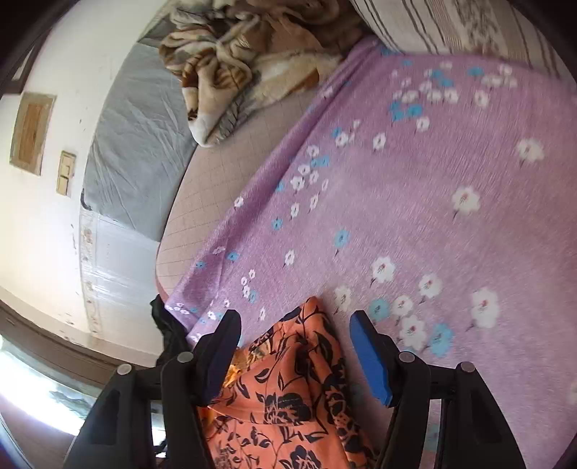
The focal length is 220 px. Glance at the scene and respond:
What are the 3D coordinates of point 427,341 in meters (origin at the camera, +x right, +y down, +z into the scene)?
(0.099, 0.064, 0.130)

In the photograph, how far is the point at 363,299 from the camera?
0.638ft

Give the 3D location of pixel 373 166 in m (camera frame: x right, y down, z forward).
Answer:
(0.093, -0.100, 0.228)

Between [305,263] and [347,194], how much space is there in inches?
3.97

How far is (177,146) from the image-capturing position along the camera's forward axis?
0.445 m

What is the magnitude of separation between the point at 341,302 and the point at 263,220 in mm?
235

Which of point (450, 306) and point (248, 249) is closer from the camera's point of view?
point (450, 306)

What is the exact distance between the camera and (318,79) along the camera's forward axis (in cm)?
29.4

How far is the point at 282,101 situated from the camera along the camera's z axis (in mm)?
322

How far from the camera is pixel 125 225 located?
1.726ft

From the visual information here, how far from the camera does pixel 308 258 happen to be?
0.284 m

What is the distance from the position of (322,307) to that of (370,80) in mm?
357

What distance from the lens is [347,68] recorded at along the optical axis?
0.895 ft

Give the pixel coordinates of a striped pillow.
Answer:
[450, 25]

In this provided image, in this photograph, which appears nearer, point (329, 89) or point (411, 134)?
point (411, 134)

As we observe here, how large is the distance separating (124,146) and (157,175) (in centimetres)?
14.5

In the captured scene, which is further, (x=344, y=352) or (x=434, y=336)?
(x=344, y=352)

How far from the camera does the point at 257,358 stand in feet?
0.941
